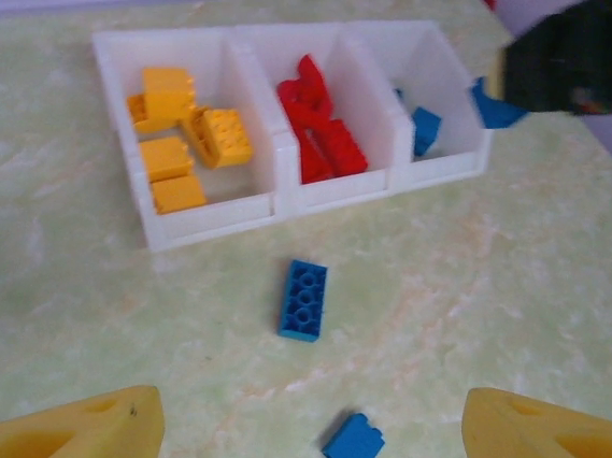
**Question:** Ranked by vertical place in the image, with rank 1 nearest the top edge, which of the yellow brick near <174, 195> or the blue lego near <354, 447> has the higher-numbered rank?
**Answer:** the blue lego

**Question:** Which way would a fan aimed from the blue lego near <354, 447> at the blue brick near <499, 115> push the air, right or left as seen by the camera?
**Answer:** right

**Question:** Splitting the image down the middle and listing items per half, on which half's list, right or left, does the blue brick near <499, 115> not appear?
**Answer:** left

**Question:** Filling the blank in 'the blue lego near <354, 447> is to the ___ of the yellow brick near <174, 195>', which word makes it true, left or right?
**Answer:** right

